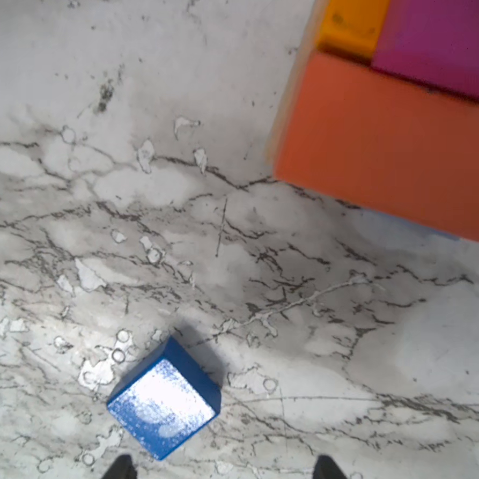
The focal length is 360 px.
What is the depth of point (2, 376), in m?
0.14
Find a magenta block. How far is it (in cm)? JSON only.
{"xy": [471, 15], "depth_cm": 7.1}
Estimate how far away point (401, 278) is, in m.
0.13
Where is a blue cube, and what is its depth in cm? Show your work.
Location: (163, 402)
Endpoints: (135, 367), (194, 433)
Size in the image = √((194 − 135)² + (433 − 367)²) = 89 px
Physical size ≈ 3.1 cm
Distance from the camera = focal length × physical size / size in the image = 360 × 3.1 / 89 = 12.5 cm
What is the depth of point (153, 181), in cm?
12.5
